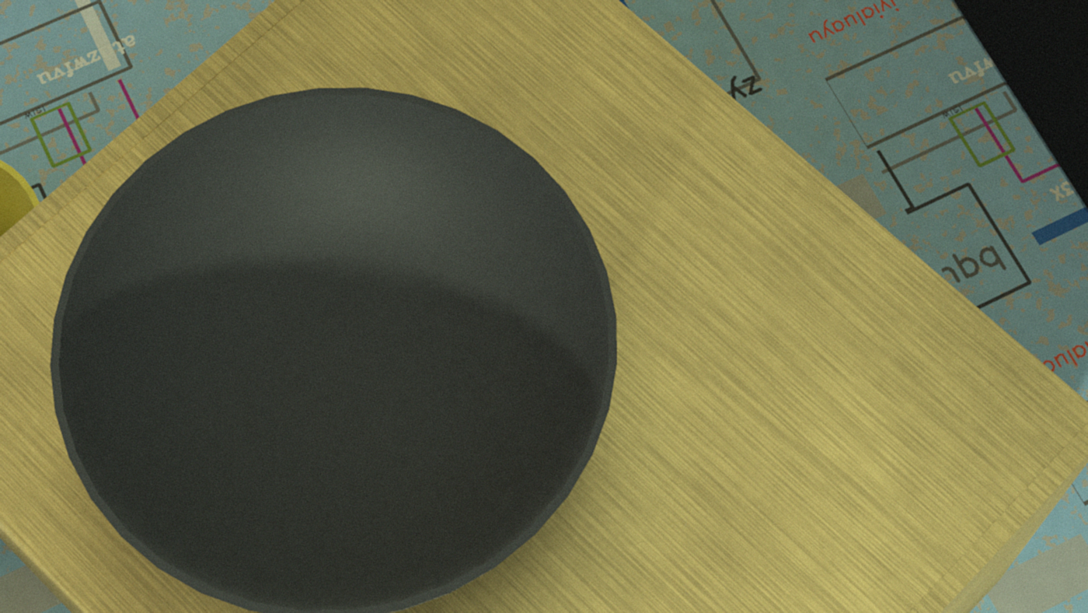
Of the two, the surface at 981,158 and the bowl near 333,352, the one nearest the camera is the bowl near 333,352.
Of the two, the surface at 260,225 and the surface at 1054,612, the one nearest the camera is the surface at 260,225.
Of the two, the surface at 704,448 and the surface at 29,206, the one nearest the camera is the surface at 704,448.
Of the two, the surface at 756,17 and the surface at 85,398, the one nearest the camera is the surface at 85,398.
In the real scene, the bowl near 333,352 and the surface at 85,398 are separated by 3.9 in, point to point.
